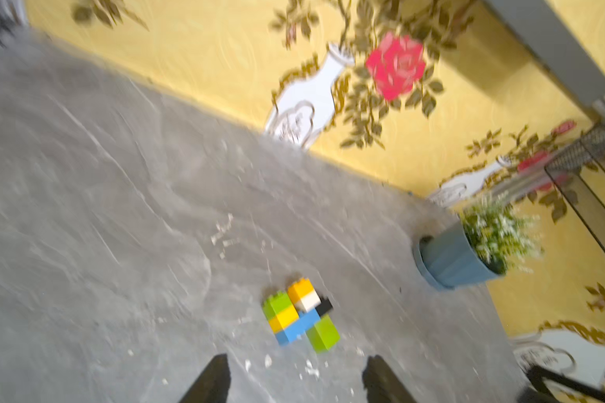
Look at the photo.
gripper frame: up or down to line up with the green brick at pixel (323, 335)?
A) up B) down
B)
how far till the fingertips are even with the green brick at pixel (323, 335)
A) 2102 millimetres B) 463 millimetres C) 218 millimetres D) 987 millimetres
C)
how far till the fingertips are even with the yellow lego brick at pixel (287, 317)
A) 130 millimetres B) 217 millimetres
B)
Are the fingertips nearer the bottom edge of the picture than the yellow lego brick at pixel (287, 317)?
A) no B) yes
B)
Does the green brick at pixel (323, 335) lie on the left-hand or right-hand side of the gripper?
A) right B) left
A)
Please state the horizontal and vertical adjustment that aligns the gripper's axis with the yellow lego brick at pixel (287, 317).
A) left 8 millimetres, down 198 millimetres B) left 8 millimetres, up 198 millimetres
A)
